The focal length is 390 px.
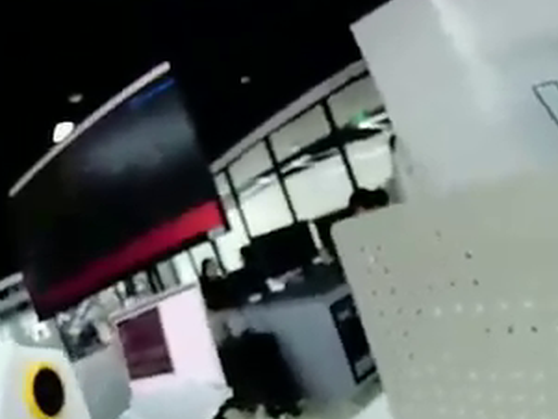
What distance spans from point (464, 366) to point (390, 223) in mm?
170

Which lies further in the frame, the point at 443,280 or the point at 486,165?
the point at 486,165

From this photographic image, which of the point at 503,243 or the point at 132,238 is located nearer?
the point at 503,243

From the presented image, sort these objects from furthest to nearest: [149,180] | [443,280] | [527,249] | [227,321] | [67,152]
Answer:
[227,321], [67,152], [149,180], [443,280], [527,249]

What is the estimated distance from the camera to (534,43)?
82.91 inches

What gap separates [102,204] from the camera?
734mm

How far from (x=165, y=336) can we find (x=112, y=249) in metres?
0.240

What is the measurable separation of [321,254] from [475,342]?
3.432 meters

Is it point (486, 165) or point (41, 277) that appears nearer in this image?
point (41, 277)

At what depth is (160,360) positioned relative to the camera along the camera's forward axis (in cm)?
82.7

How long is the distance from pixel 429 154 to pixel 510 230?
101.92 inches

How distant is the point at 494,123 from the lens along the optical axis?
7.720ft

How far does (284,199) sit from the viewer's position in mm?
5111

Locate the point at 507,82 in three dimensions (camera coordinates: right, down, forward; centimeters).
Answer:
(152.8, -99.4, 233.9)

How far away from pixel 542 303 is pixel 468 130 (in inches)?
98.13

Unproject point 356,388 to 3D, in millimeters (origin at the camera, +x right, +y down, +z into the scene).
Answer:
(507, 1151, 2327)

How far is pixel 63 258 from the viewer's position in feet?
2.556

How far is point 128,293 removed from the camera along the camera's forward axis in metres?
3.682

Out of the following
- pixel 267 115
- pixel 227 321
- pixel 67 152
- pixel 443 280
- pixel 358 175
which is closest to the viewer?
pixel 443 280

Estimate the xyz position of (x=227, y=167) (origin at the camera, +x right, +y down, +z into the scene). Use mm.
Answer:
(-769, -641, 5855)

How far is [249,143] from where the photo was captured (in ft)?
17.404

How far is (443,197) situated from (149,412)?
76.4 centimetres

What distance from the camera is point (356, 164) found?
162.49 inches
